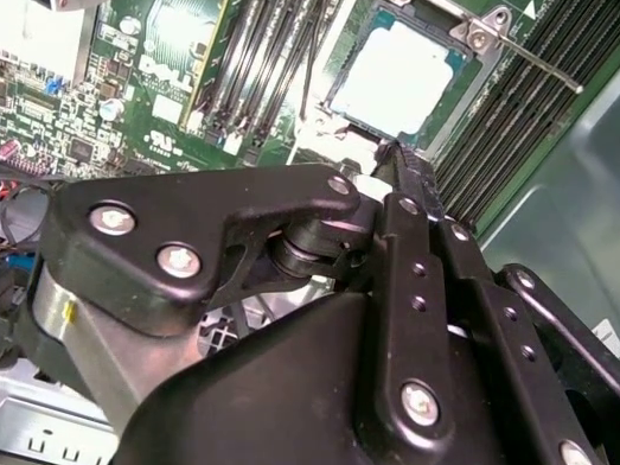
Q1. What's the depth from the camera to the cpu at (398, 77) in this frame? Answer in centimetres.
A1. Around 22.1 cm.

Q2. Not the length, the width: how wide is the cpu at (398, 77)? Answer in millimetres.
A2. Probably around 44 mm.

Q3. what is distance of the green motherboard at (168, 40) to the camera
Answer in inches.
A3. About 8.7 in from the camera.

